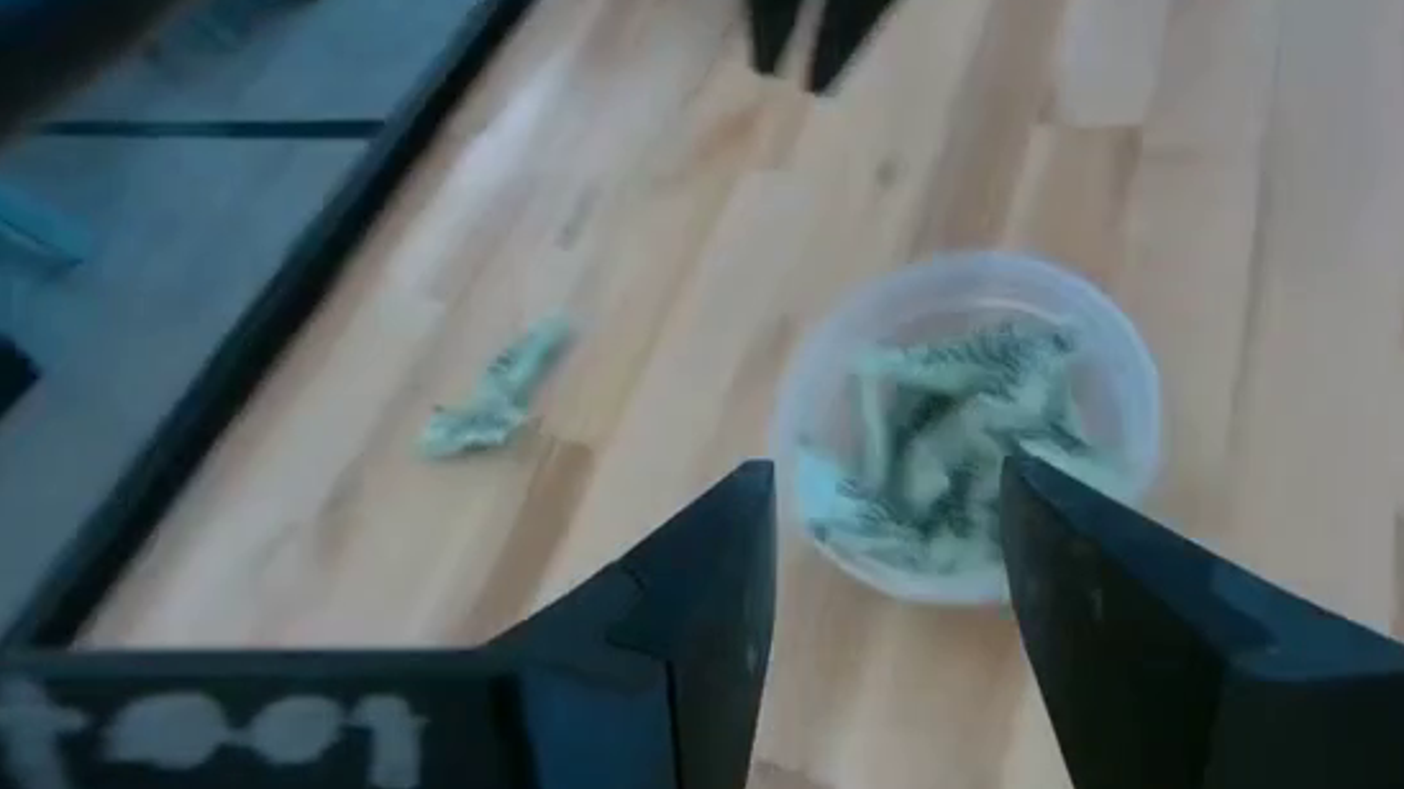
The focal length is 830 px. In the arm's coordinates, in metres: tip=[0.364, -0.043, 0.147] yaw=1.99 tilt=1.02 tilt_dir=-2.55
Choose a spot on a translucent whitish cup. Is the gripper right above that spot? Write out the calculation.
Translucent whitish cup: at (954, 293)
Going straight down, the gripper lands at: (1010, 747)
Error right in the image ≈ 0.004 m
Error up in the image ≈ 0.120 m
Image right, in the arm's axes = (cos(yaw), sin(yaw)) = (cos(1.99), sin(1.99)) = (-0.407, 0.913)
Image up, in the arm's axes = (-sin(yaw), cos(yaw)) = (-0.913, -0.407)
Move = error right * image right + error up * image up = 0.004 * (-0.407, 0.913) + 0.120 * (-0.913, -0.407) = (-0.111, -0.045) m
Goal = tip + move = (0.364, -0.043) + (-0.111, -0.045) = (0.253, -0.088) m
Length of the move = sqrt((-0.111)^2 + (-0.045)^2) = 0.120 m
Lined up (within 0.02 m)? 0.120 >= 0.02, so no
